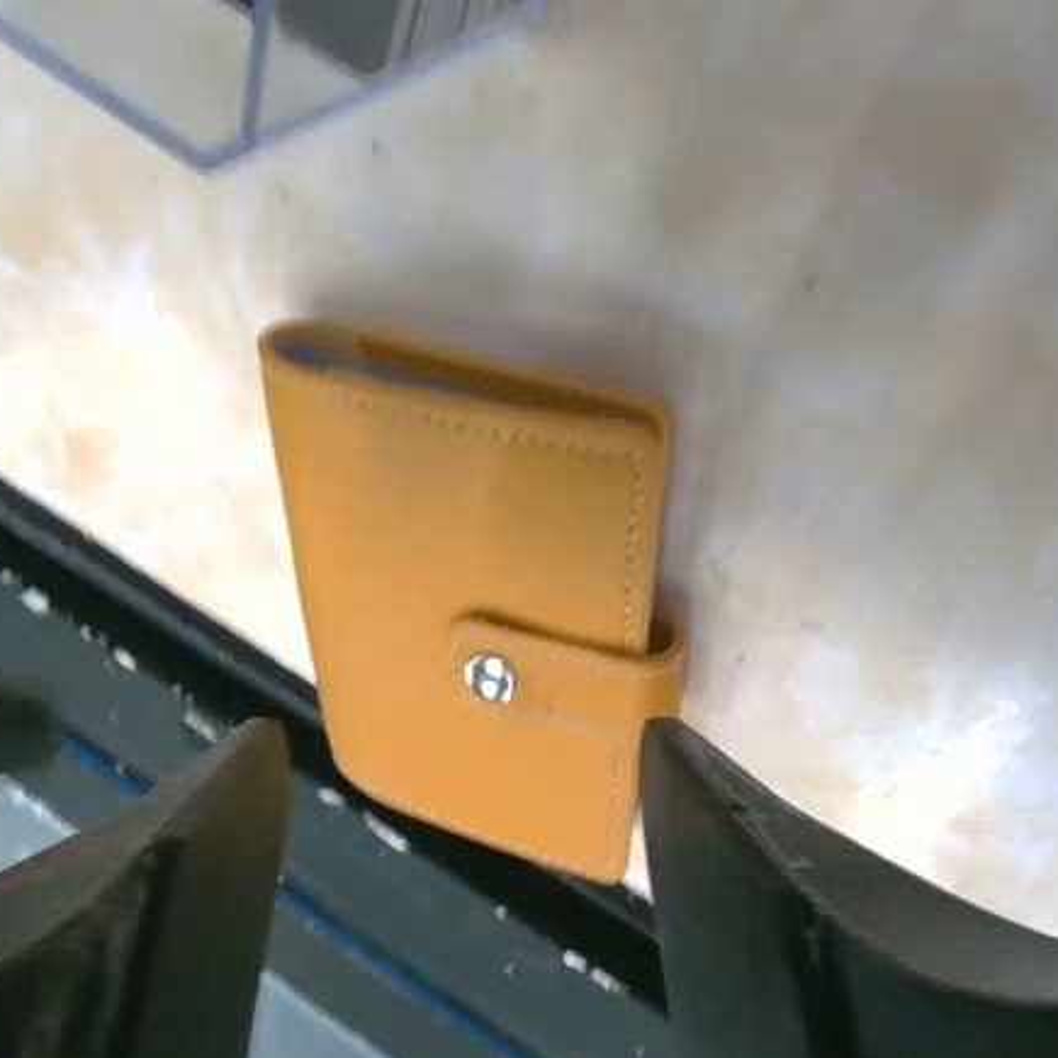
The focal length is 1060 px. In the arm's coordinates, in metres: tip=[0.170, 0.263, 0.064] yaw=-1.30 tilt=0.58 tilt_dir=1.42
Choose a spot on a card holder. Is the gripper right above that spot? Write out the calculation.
Card holder: at (470, 468)
Where the gripper would land: (576, 603)
Error right in the image ≈ -0.020 m
Error up in the image ≈ 0.020 m
Image right, in the arm's axes = (cos(yaw), sin(yaw)) = (cos(-1.30), sin(-1.30)) = (0.267, -0.964)
Image up, in the arm's axes = (-sin(yaw), cos(yaw)) = (0.964, 0.267)
Move = error right * image right + error up * image up = -0.020 * (0.267, -0.964) + 0.020 * (0.964, 0.267) = (0.014, 0.025) m
New position = tip + move = (0.170, 0.263) + (0.014, 0.025) = (0.184, 0.288) m
Length of the move = sqrt(0.014^2 + 0.025^2) = 0.029 m
Lined up (within 0.02 m)? 0.029 >= 0.02, so no
